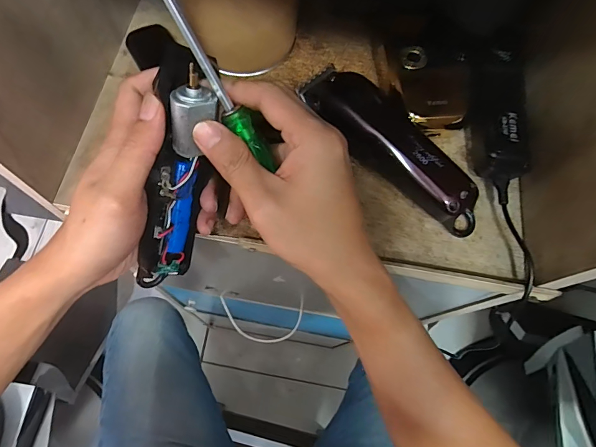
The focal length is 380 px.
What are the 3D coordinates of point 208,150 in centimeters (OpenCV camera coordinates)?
(-5.6, -4.6, 23.2)

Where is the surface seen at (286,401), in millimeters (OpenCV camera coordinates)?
(-36, 525, 1120)

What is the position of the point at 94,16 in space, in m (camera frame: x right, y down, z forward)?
(-0.172, -0.174, 0.306)

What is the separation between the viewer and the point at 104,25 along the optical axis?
12.71 inches

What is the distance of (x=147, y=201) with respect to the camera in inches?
9.70

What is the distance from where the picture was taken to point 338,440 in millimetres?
564

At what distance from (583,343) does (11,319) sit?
2.747 feet

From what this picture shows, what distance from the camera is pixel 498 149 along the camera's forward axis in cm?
30.8

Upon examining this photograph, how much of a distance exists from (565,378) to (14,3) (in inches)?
36.53

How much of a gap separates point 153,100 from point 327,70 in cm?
17.3

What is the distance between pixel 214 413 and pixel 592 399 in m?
0.619

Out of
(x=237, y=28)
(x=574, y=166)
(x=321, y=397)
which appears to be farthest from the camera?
(x=321, y=397)

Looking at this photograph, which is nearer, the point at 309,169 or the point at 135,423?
the point at 309,169

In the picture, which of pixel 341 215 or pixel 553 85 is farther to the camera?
pixel 553 85

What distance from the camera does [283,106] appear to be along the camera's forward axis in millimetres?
227

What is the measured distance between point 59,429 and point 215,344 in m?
0.428

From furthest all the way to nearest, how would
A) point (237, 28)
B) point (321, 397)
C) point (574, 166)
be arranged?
point (321, 397) → point (237, 28) → point (574, 166)

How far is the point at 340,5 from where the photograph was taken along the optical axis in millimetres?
376

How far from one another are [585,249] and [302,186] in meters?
0.184

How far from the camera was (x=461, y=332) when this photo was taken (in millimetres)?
1151

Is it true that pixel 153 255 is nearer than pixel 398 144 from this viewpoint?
Yes

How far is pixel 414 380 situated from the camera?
259 mm

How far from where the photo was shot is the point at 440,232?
1.033ft
